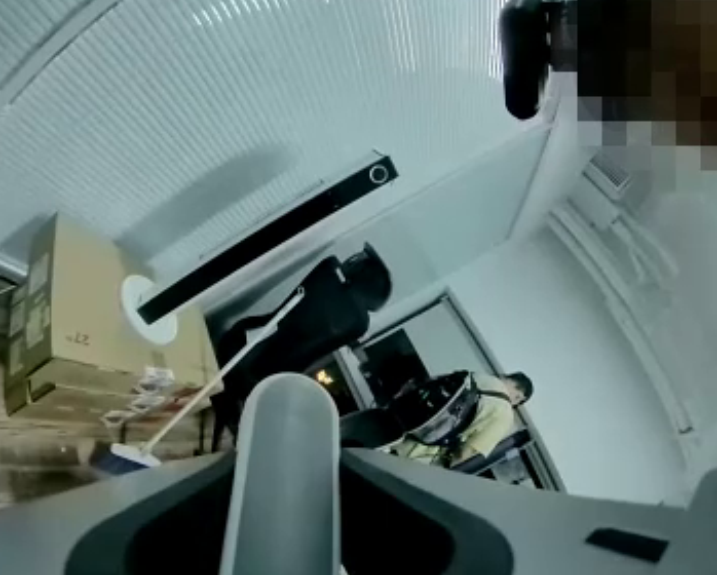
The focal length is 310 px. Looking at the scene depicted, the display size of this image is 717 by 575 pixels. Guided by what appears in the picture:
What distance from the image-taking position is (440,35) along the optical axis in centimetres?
83.4

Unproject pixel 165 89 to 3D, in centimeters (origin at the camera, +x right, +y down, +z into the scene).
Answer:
(-44.0, -49.1, 58.2)

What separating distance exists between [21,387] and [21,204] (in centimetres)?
51.1

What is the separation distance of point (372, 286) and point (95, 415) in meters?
1.066

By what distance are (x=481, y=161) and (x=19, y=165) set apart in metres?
1.803

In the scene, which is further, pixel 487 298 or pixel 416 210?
pixel 487 298

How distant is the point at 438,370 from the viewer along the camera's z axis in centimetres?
259.1

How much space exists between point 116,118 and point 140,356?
0.630 m

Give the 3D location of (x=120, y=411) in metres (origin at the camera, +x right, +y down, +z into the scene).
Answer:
(-0.732, 0.396, 0.747)

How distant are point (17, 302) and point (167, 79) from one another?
0.811m

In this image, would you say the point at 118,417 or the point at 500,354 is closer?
the point at 118,417

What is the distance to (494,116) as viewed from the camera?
126.4 centimetres

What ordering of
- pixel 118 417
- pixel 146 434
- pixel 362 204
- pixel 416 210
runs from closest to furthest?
pixel 118 417 < pixel 146 434 < pixel 362 204 < pixel 416 210

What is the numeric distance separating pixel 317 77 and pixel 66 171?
73.4 centimetres

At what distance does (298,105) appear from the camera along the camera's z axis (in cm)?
82.3

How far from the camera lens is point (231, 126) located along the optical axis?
2.500 ft

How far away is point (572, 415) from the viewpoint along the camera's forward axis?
7.148ft

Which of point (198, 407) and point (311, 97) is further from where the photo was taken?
point (198, 407)

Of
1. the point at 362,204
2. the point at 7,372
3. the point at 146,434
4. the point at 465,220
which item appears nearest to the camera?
the point at 7,372

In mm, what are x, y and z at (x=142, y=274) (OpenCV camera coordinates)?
(-714, -51, 877)

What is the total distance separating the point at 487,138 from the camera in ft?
4.511

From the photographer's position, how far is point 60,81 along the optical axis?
0.411 meters

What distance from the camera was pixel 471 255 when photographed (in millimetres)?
2430
